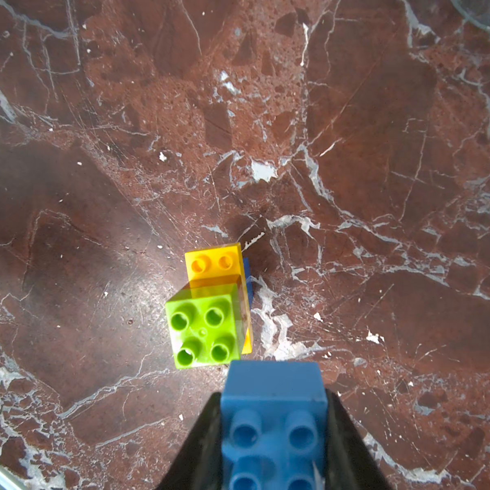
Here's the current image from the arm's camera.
Which way is the small lime green brick at (202, 310) from the gripper, left or right? -> Left
Tell me whether the jaws would still fall short of the small lime green brick at (202, 310) once pushed 2.8 cm along their axis. Write 1 for yes and 0 for no. -> 1
